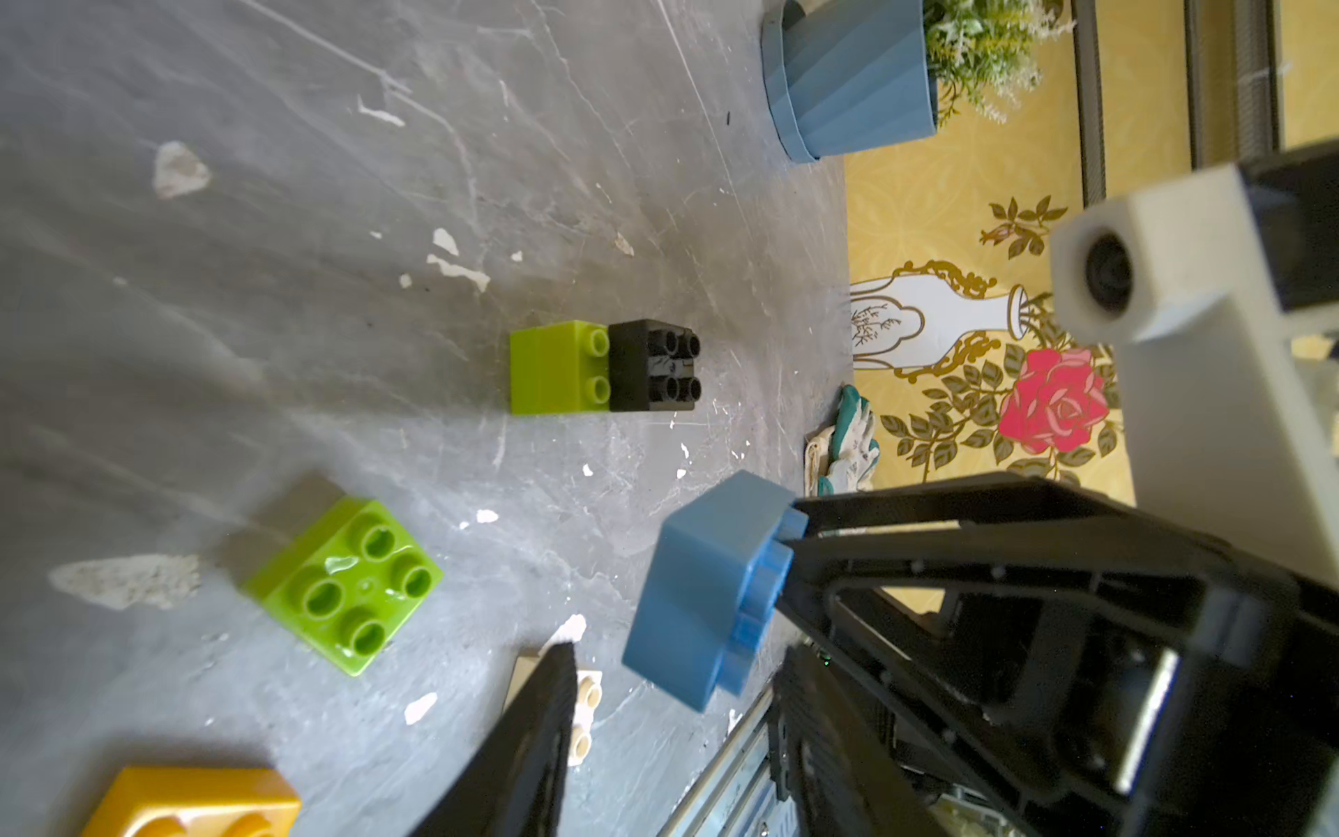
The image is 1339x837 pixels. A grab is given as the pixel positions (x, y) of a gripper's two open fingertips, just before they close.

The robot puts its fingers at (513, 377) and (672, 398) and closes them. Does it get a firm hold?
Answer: Yes

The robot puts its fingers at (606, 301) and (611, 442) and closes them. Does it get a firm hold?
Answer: Yes

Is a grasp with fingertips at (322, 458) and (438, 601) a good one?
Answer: Yes

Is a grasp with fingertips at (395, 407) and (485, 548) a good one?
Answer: No

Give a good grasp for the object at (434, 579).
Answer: [[245, 680], [418, 502]]

